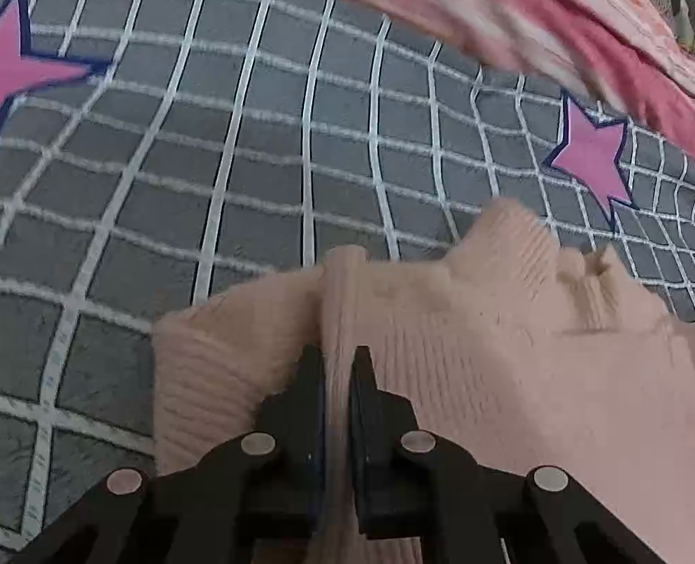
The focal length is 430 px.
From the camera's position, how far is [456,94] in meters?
0.283

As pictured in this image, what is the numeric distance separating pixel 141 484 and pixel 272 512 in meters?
0.024

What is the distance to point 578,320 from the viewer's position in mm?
216

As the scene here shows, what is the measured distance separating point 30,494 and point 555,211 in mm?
320

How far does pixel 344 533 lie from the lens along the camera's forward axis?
90mm

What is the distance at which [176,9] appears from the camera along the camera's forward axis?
0.710 feet

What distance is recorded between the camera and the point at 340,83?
0.826ft

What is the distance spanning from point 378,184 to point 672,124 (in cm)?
34.8

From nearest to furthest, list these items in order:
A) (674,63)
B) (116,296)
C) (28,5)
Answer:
1. (116,296)
2. (28,5)
3. (674,63)

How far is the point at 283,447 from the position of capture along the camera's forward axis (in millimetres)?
78

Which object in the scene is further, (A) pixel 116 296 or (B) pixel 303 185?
(B) pixel 303 185

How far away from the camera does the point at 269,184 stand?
0.201 meters

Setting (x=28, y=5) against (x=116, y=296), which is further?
(x=28, y=5)

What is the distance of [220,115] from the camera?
0.225 m

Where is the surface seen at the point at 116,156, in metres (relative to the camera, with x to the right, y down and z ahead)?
(-0.108, -0.058, 0.174)

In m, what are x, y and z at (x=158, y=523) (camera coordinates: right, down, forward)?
(-0.032, 0.043, 0.061)

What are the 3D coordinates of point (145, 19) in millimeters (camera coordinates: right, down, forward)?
(-129, -166, 214)

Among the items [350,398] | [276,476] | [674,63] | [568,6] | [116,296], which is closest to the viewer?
[276,476]

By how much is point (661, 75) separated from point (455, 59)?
238 mm

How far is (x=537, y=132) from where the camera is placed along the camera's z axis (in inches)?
11.93

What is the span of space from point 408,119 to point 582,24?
0.646 feet

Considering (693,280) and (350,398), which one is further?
(693,280)

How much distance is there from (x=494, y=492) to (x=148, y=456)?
90mm
